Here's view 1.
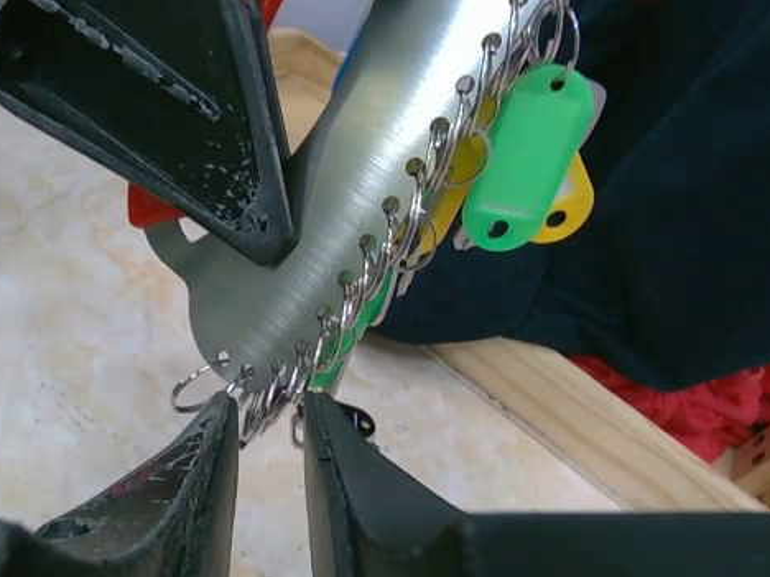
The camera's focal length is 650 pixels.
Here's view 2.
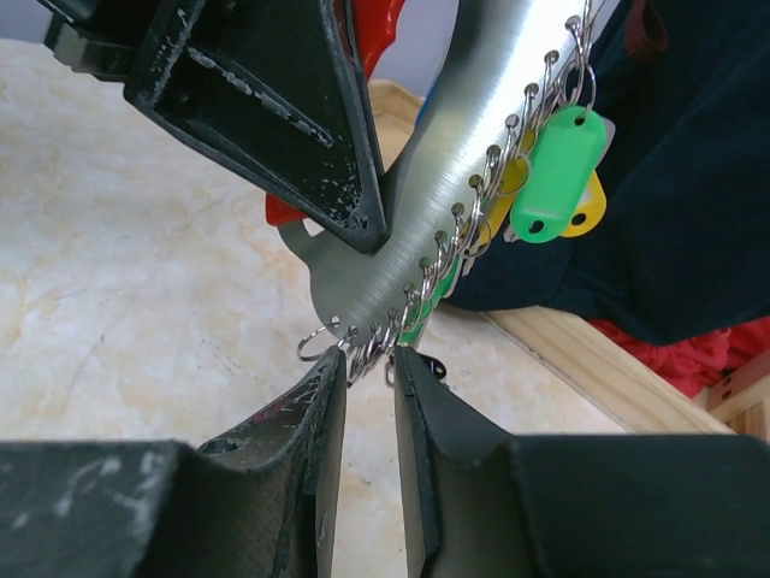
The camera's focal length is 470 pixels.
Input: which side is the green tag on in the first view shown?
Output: right
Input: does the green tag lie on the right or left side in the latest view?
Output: right
